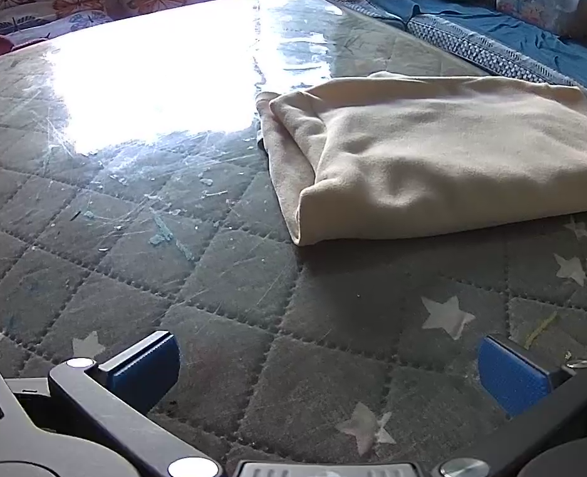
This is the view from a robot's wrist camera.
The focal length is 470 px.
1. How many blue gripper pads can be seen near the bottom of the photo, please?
Two
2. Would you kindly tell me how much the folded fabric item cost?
Sorry, the photo can't show that.
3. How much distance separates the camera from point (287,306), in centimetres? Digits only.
21.1
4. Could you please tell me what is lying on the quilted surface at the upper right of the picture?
A folded cream cloth
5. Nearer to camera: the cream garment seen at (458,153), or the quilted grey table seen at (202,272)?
quilted grey table
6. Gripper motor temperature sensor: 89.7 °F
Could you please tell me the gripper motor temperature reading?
89.7 °F
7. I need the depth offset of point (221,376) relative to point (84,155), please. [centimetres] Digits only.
-12.3
